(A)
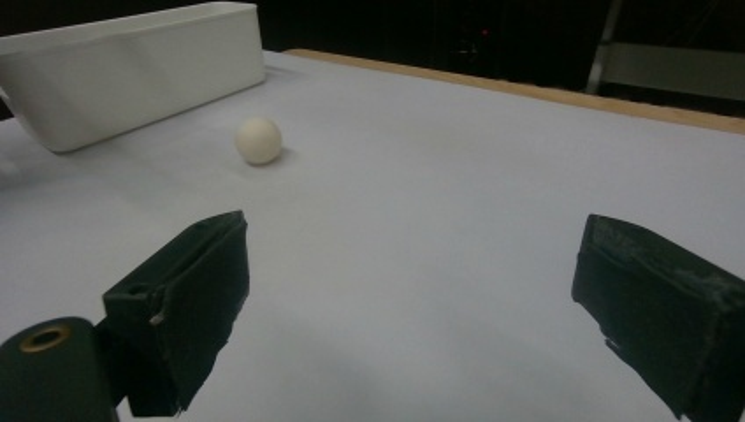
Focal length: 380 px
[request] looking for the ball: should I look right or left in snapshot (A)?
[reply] left
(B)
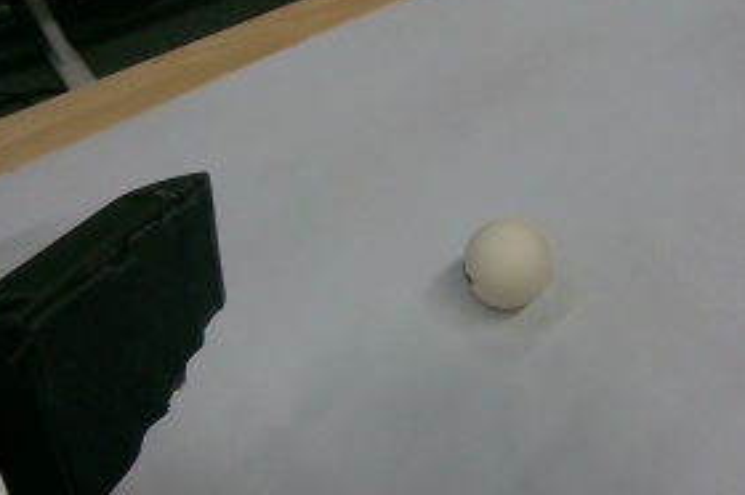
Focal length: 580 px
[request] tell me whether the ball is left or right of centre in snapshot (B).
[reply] right
